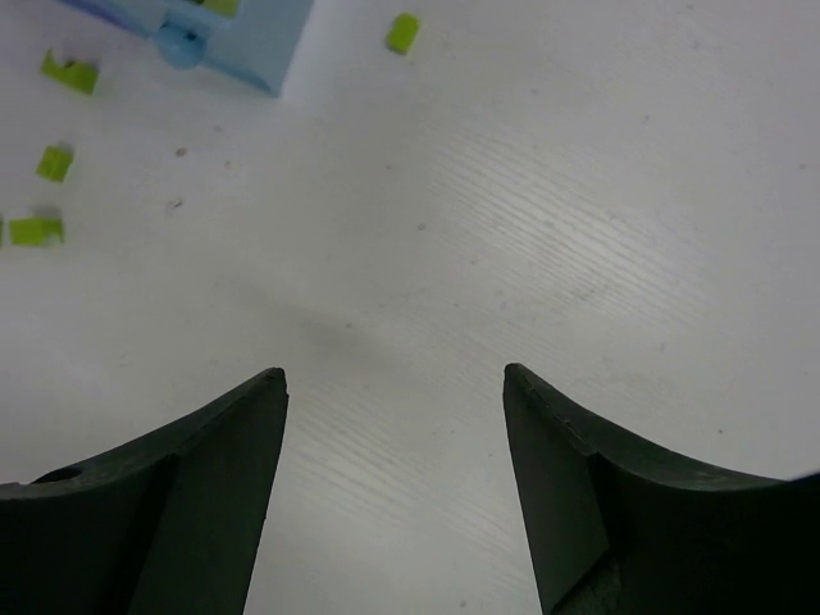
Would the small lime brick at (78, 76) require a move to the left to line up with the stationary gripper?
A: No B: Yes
A: No
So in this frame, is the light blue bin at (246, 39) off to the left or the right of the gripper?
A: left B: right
A: left
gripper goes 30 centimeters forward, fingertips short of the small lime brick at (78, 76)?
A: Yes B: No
B: No
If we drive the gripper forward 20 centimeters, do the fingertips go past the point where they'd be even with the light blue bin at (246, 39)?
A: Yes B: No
A: Yes
